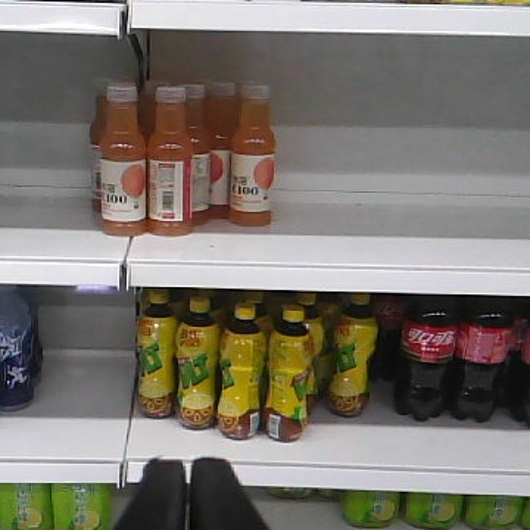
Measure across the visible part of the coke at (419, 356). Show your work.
Real span ≈ 7.3 cm
Opposite edges: (400, 354), (450, 360)
Span in the image = √((450 − 400)² + (360 − 354)²) = 50 px
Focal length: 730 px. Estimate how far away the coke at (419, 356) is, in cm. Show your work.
Depth = focal length × real span ÷ span in the image = 730 × 7.3 ÷ 50 = 106.6 cm
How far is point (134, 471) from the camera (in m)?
1.04
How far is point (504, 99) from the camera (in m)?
1.16
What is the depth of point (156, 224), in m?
1.02
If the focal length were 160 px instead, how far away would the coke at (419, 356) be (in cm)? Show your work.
Depth = focal length × real span ÷ span in the image = 160 × 7.3 ÷ 50 = 23.4 cm
